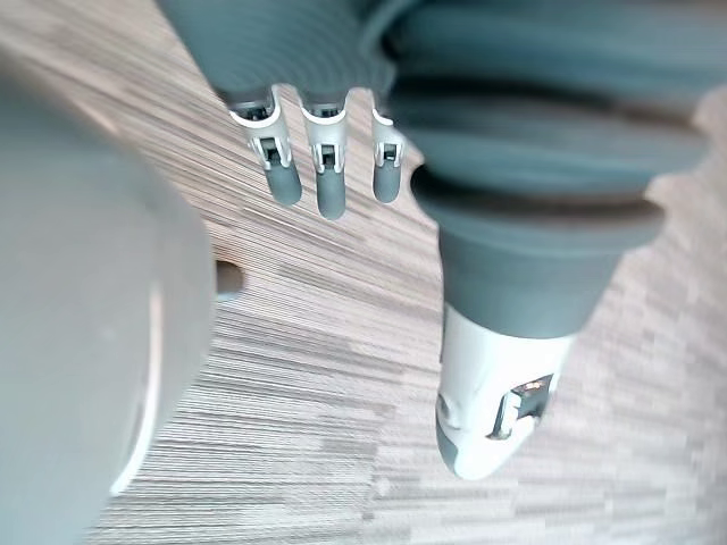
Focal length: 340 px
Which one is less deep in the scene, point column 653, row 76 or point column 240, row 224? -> point column 653, row 76
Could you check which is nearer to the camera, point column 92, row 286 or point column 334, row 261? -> point column 92, row 286
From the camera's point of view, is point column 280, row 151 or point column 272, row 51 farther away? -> point column 280, row 151
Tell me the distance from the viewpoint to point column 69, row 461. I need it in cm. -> 16.3 cm
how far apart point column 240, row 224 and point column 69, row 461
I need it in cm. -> 41.9 cm
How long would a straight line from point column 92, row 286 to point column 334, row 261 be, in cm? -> 46.8 cm
